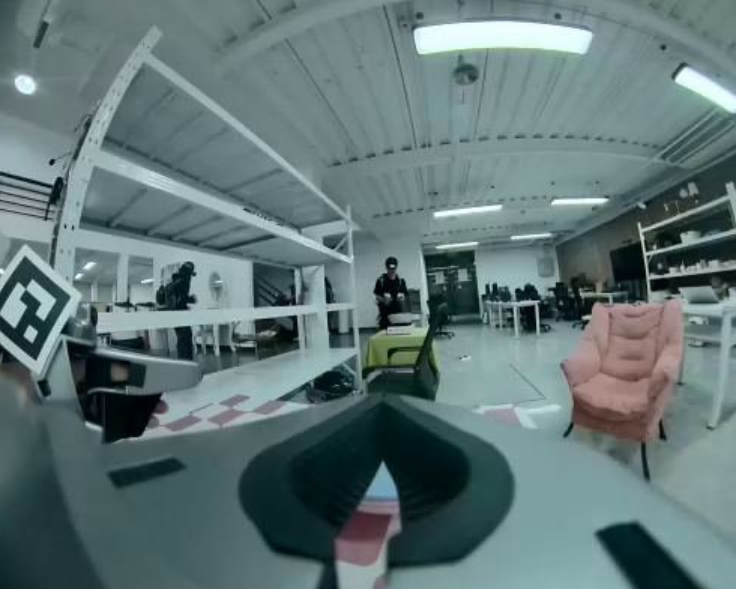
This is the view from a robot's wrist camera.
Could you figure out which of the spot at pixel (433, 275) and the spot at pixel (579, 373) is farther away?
spot at pixel (433, 275)

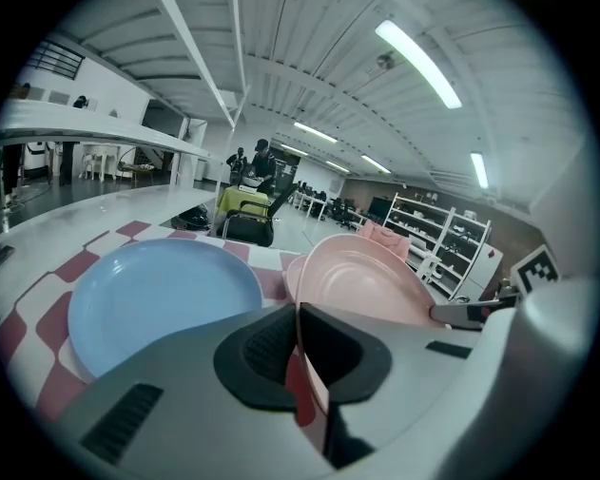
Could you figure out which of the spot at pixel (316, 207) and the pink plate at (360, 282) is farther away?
spot at pixel (316, 207)

